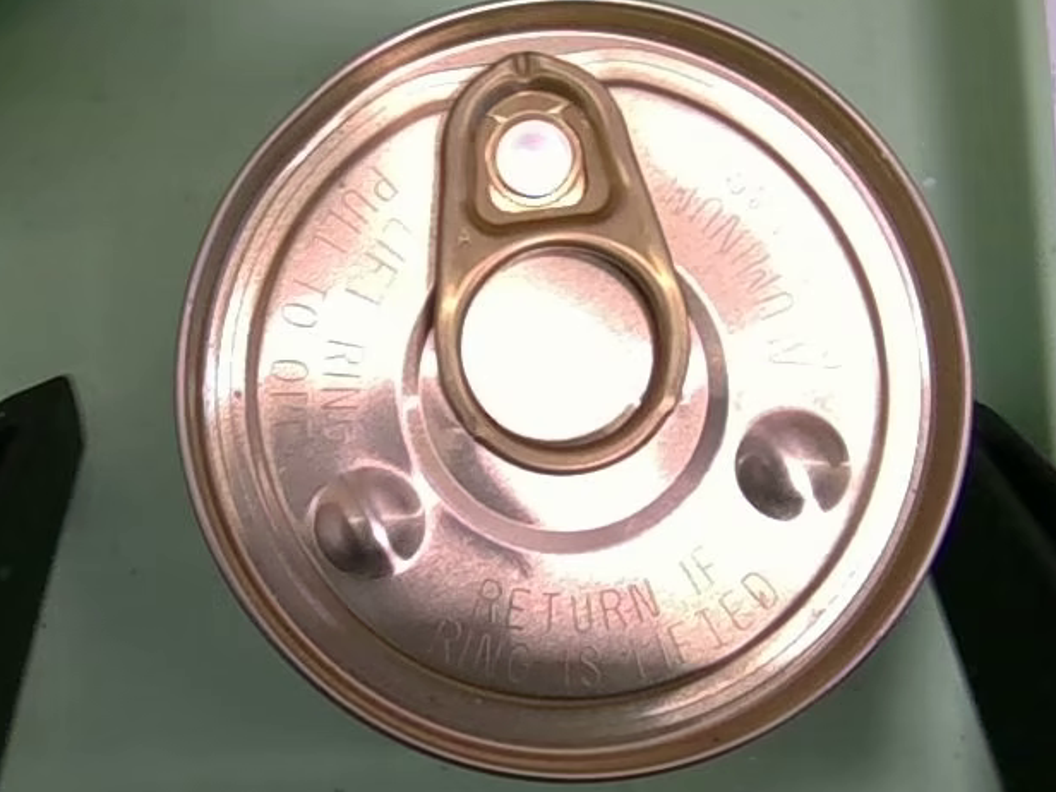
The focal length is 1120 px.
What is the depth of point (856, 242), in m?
0.10
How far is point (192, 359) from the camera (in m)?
0.10
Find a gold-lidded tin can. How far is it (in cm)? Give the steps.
Pixel: (576, 360)
Endpoints: (179, 387), (967, 387)
Apparent size = 967 − 179 = 788 px
Real size ≈ 6.7 cm
Distance from the camera = focal length × real size ÷ apparent size = 1120 × 6.7 ÷ 788 = 9.5 cm
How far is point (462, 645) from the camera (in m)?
0.09
